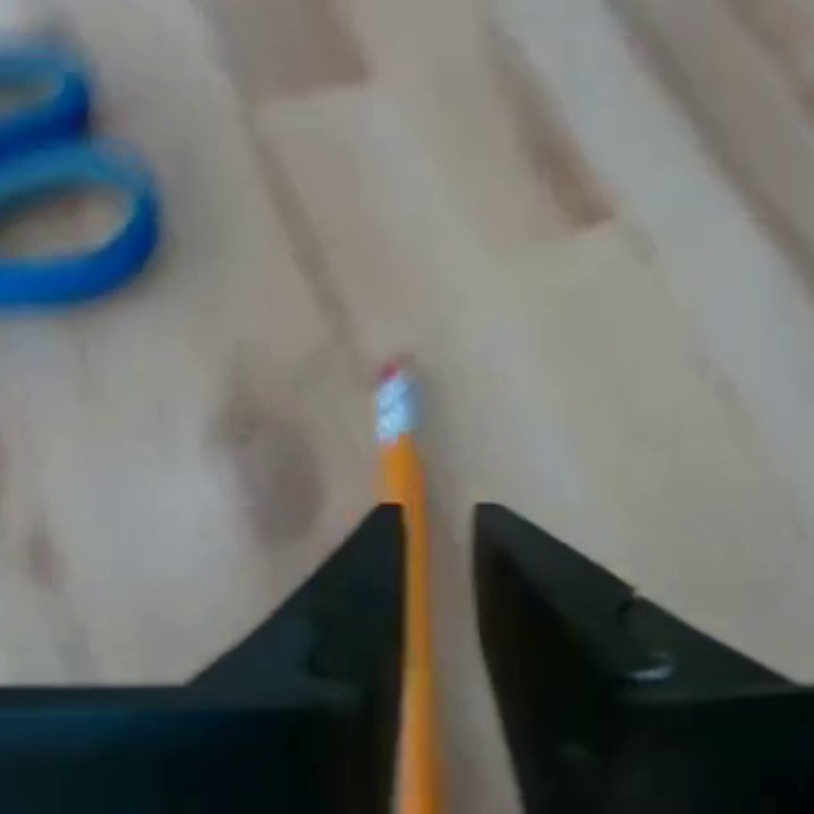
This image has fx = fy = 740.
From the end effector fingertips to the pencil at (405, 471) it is 0.049 m.
